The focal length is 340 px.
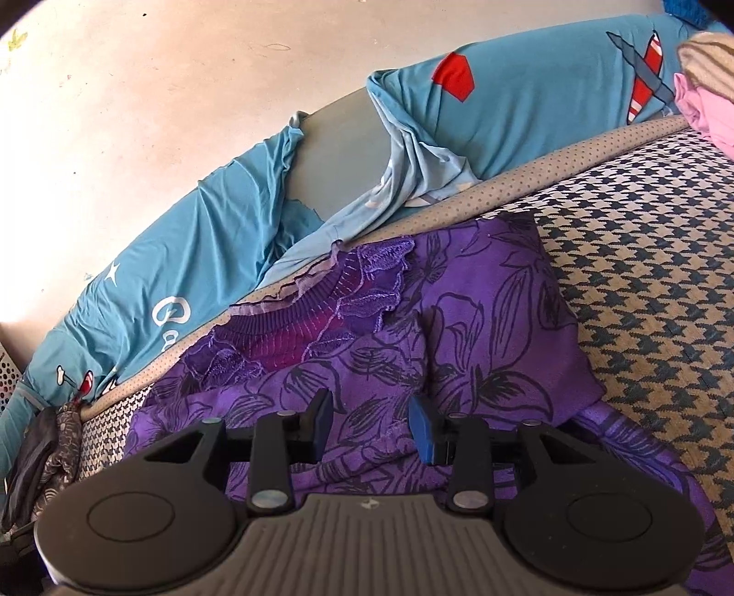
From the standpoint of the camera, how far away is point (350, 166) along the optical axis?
0.351 m

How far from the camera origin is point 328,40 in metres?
0.332

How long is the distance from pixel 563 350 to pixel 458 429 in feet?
0.327

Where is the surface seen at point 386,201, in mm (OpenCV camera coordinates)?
(18, -123, 347)

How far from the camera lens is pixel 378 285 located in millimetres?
307

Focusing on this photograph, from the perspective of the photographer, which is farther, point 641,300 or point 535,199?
point 535,199

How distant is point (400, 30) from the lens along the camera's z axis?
0.328 m

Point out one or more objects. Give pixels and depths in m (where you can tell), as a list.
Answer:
- teal printed sheet [206,247]: 0.391 m
- lace-trimmed neckline [330,316]

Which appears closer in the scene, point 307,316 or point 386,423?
point 386,423

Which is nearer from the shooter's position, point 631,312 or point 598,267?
point 631,312

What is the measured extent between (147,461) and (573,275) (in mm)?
267

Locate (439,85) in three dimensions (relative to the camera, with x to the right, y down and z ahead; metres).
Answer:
(0.078, -0.255, 0.308)

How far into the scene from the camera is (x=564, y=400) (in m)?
0.135

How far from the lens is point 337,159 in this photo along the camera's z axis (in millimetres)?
348

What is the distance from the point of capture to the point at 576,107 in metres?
0.299

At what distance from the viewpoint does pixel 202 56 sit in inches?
12.50

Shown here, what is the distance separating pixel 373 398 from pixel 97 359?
0.534 meters

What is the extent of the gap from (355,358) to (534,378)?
12.9 cm
